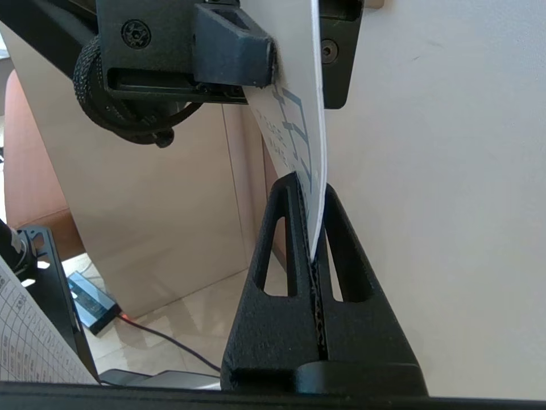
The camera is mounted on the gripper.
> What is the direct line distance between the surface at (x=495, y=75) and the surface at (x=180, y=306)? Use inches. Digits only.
37.7
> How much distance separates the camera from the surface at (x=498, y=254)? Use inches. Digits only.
13.0
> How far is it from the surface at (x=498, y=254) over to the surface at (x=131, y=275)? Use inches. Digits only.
32.7
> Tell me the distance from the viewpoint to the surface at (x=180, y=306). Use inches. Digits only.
40.9
